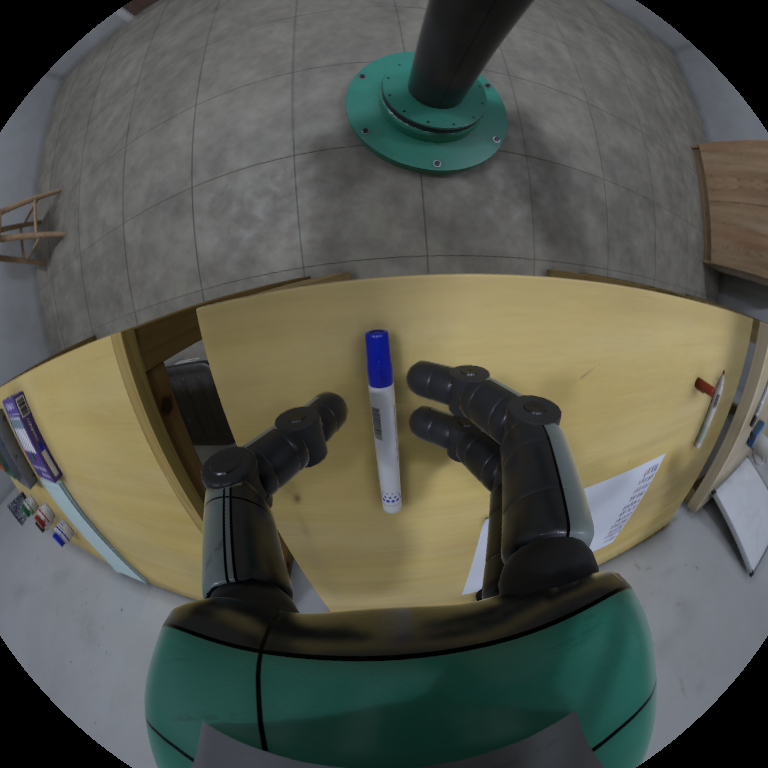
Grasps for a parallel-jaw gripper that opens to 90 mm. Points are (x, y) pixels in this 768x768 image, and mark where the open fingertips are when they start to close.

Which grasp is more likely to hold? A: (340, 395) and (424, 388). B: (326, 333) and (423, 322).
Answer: A

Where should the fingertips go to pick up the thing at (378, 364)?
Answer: [[358, 435], [412, 430]]

